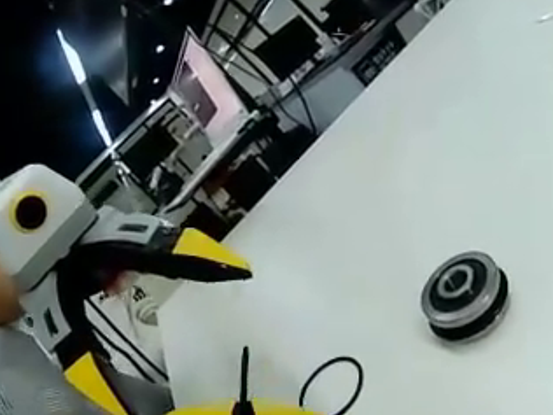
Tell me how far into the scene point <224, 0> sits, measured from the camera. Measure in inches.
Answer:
160.7 inches
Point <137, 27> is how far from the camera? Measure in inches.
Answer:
24.6 inches
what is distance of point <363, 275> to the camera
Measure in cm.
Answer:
26.0 centimetres
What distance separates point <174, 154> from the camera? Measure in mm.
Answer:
3814 millimetres
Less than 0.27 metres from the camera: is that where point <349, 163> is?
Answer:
no
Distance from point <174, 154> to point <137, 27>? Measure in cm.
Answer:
329.8 centimetres
